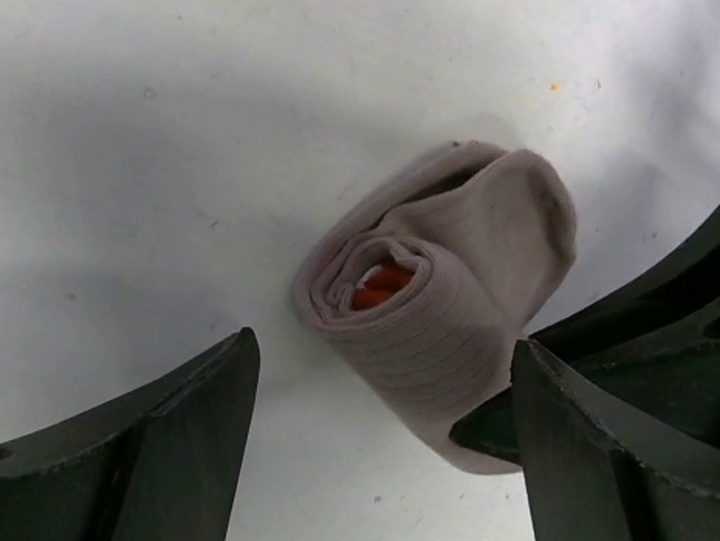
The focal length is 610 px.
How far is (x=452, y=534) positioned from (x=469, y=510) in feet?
0.039

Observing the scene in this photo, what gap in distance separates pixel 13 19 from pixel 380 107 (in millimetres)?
85

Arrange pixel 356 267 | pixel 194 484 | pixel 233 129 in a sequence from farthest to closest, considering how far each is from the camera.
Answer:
1. pixel 356 267
2. pixel 233 129
3. pixel 194 484

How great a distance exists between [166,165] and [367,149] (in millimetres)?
54

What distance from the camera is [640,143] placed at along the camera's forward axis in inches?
8.99

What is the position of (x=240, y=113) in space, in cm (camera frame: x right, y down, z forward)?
(-2.8, -3.7, 14.7)

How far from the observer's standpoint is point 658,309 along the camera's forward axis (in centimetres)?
16.8

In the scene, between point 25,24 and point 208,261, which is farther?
point 208,261

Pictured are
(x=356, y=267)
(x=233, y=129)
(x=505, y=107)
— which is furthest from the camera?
(x=505, y=107)

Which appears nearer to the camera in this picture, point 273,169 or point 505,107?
point 273,169

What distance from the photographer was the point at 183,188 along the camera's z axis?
0.146 metres

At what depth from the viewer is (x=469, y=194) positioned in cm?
16.7

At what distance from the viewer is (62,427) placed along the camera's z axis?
92 mm

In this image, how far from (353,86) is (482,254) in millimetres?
59

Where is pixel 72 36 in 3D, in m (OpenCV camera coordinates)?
(-0.057, -0.046, 0.125)

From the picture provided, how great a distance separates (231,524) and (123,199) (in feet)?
0.346

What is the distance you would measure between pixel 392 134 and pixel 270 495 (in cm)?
11.6

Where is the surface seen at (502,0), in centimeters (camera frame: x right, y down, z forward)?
(4.1, -7.8, 17.4)

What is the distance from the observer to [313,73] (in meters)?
0.153

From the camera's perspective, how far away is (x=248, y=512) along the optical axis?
0.618 feet

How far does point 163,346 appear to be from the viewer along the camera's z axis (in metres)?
0.157

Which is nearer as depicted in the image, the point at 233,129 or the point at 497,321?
the point at 233,129

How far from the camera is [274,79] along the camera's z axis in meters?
0.148
